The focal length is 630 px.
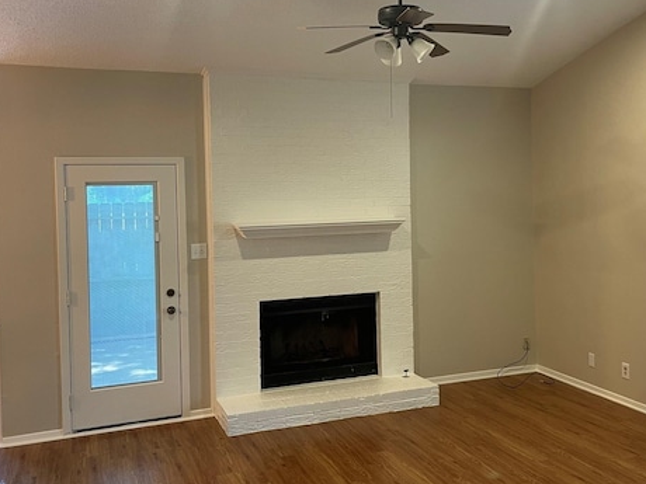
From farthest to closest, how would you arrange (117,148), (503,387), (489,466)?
(503,387), (117,148), (489,466)

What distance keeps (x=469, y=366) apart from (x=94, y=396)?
10.9 ft

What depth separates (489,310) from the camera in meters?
6.05

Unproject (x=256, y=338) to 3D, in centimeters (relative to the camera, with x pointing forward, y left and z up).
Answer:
(520, 54, -78)

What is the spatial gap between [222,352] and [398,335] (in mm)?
1548

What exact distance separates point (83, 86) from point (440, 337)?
374cm

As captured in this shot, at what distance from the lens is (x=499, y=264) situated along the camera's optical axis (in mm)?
6065

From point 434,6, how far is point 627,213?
235 cm

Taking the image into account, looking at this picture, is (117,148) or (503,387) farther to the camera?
(503,387)

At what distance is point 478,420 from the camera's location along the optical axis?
16.2ft

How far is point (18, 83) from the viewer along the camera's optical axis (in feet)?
15.2

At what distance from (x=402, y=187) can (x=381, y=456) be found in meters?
2.35

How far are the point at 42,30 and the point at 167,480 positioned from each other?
9.85ft

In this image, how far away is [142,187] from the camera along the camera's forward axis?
4.97 m

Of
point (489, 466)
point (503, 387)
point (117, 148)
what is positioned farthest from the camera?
point (503, 387)

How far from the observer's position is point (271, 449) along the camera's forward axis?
14.8 feet

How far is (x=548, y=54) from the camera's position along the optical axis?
527 cm

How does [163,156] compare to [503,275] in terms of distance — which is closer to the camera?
[163,156]

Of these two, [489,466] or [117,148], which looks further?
[117,148]

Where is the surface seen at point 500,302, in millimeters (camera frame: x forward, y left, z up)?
(6089, -1725, -583)

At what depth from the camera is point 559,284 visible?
5.86 metres

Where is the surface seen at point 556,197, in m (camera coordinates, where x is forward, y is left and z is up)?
(5.81, -2.20, 0.42)

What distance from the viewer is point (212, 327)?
16.9 ft
